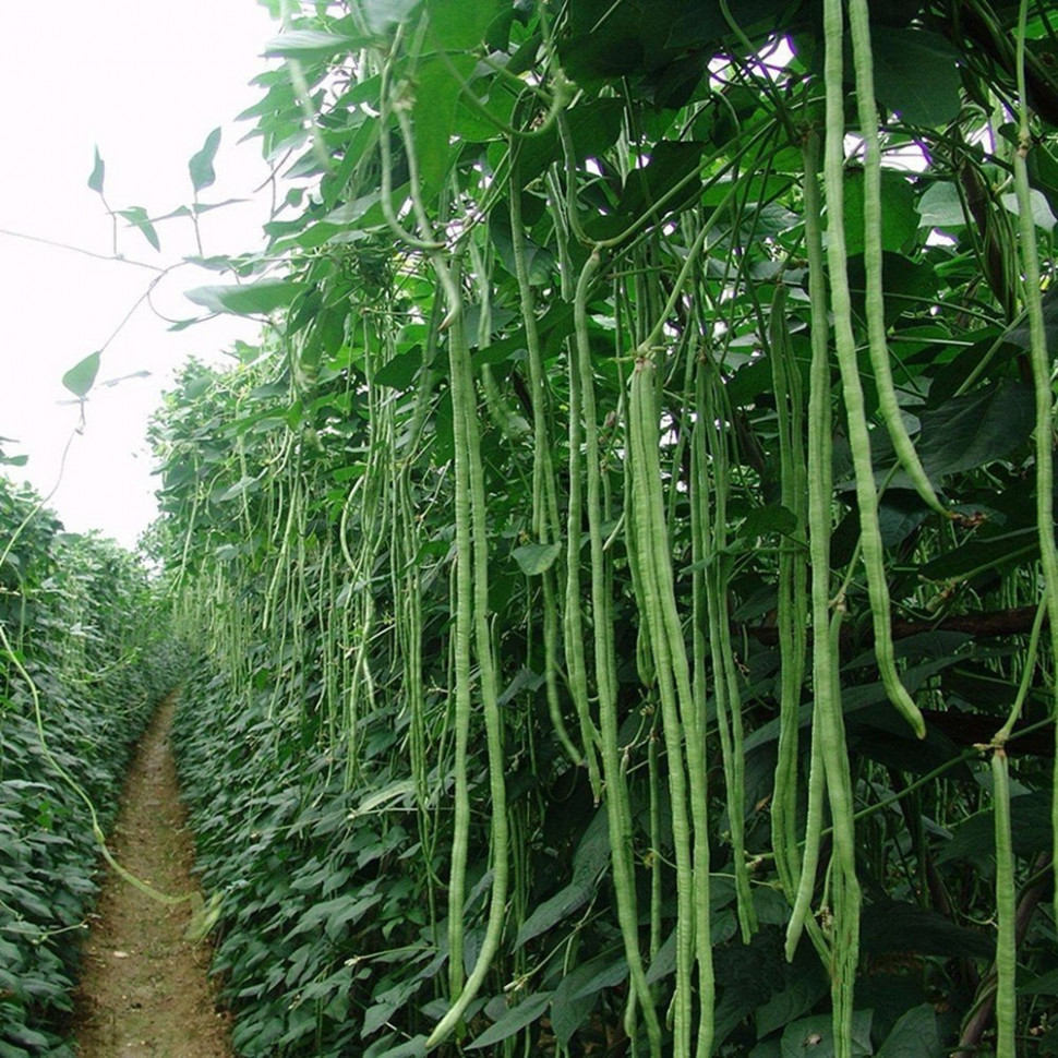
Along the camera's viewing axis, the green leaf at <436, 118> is 112 centimeters out.
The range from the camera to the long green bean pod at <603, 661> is 112 centimeters.
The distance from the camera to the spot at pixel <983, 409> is 118 centimeters.
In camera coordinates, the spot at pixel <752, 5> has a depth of 109 centimeters.
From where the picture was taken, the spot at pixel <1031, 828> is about 122 centimeters away.
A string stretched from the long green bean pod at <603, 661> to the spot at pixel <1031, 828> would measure 40 centimeters.
